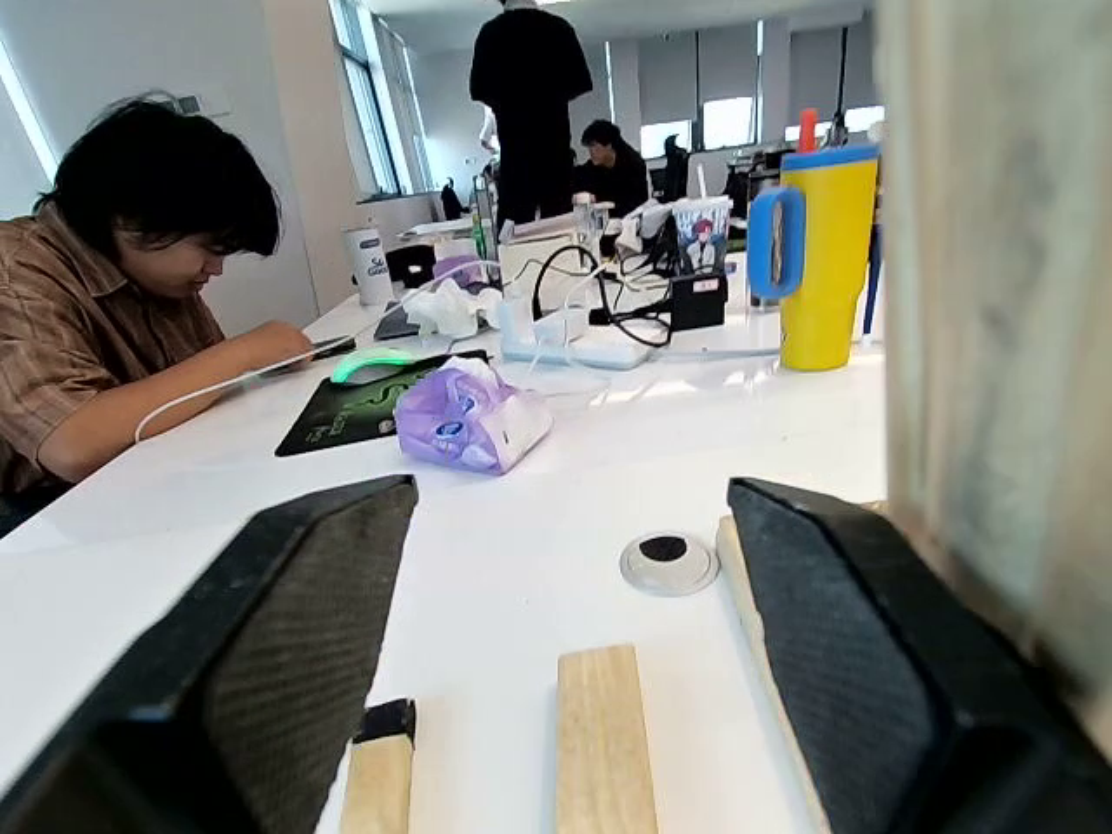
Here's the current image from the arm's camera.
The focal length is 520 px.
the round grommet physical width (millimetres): 57
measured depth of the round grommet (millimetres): 313
